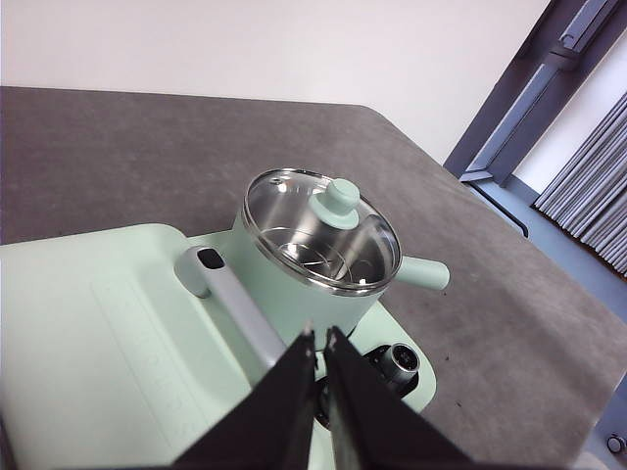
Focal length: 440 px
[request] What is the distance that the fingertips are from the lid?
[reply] 27.9 centimetres
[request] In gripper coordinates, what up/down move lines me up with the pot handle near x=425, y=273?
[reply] 13.2 centimetres down
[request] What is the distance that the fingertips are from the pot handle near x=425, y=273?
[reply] 36.5 centimetres
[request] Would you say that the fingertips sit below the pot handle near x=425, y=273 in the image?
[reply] yes
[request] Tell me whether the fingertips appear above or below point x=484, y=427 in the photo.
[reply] above
